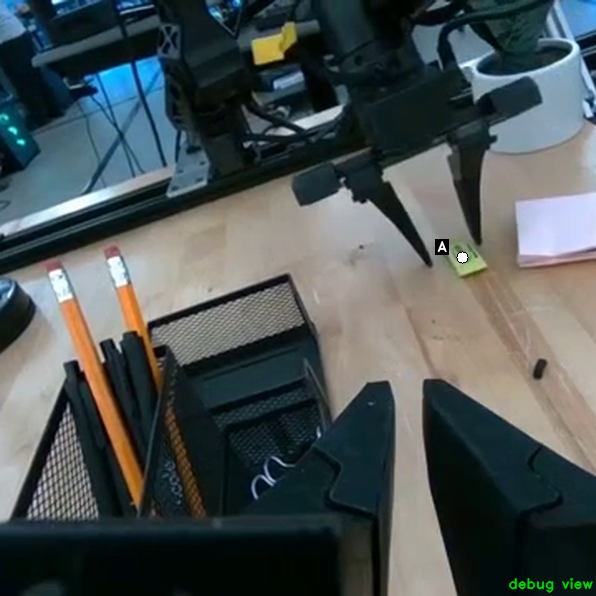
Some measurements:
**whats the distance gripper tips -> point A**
roughly 30.5 cm

